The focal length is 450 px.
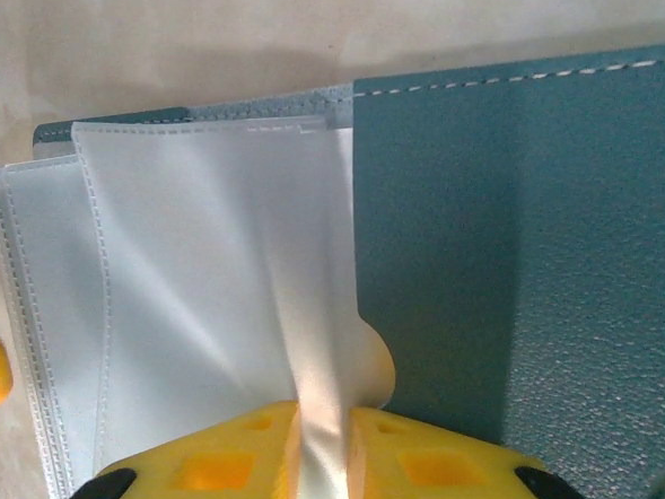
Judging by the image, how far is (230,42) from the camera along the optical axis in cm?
9.6

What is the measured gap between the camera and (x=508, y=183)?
68 millimetres

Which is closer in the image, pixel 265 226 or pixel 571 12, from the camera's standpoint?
pixel 571 12

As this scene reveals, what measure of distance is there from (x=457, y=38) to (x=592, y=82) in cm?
2.3

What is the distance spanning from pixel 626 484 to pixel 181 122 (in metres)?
0.107

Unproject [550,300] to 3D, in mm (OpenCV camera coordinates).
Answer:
(33, 8, 68)

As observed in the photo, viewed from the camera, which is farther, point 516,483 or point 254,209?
point 254,209

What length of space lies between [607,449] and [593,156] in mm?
44

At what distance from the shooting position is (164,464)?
0.212 feet

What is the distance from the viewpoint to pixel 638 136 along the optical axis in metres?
0.060

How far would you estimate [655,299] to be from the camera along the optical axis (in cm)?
6.2

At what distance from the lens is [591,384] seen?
6.7 cm

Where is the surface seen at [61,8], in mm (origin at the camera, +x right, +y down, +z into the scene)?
(-74, -65, 120)

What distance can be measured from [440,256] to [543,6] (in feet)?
0.137

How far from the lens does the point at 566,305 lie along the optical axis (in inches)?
2.63

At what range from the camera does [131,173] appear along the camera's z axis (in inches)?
4.08

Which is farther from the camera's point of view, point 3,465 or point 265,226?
point 3,465

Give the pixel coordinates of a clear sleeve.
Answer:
(219, 262)
